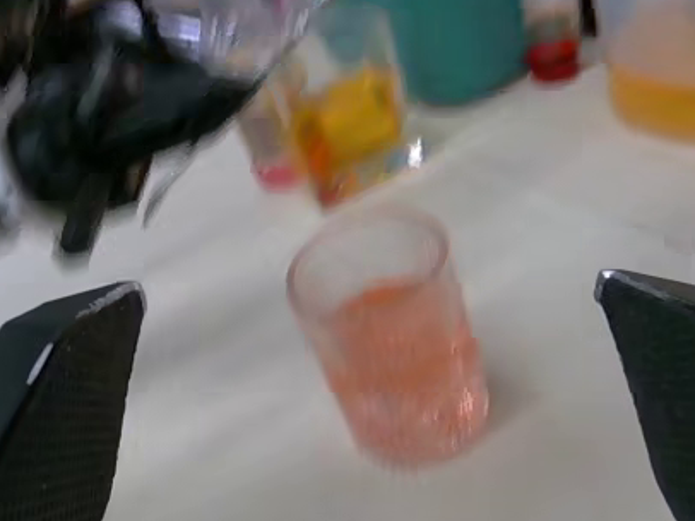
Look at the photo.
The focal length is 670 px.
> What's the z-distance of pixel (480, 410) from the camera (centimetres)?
31.1 cm
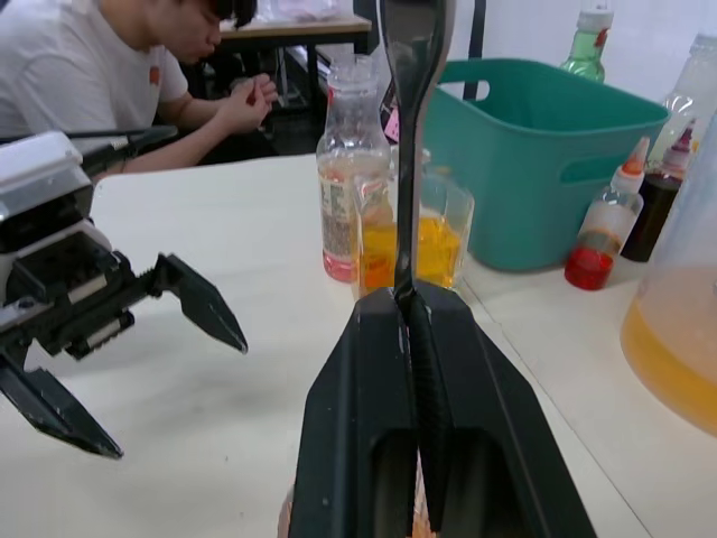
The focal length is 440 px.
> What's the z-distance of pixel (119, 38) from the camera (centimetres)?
83.8 cm
